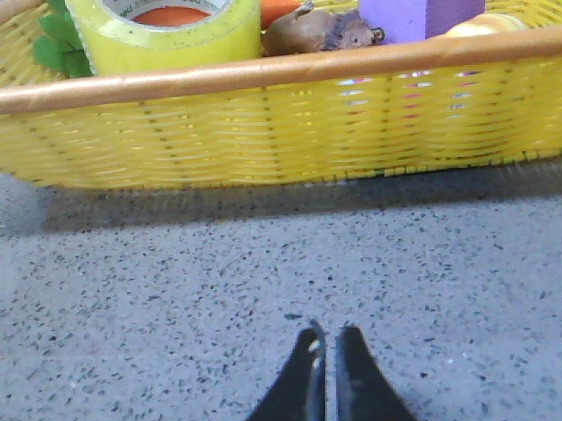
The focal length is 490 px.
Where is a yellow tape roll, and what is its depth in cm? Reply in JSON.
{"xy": [121, 45], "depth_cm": 26.5}
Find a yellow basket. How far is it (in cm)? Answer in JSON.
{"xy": [436, 104], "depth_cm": 19.1}
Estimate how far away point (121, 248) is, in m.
0.22
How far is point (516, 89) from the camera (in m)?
0.19
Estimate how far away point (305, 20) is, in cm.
34.4
